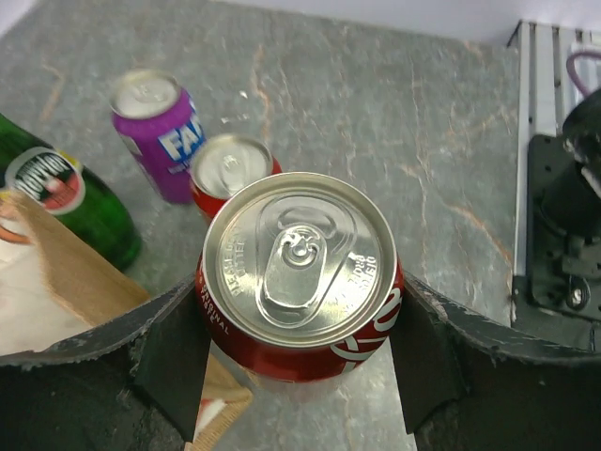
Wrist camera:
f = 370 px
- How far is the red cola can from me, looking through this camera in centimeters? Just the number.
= 9.9
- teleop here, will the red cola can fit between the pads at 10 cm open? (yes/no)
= yes
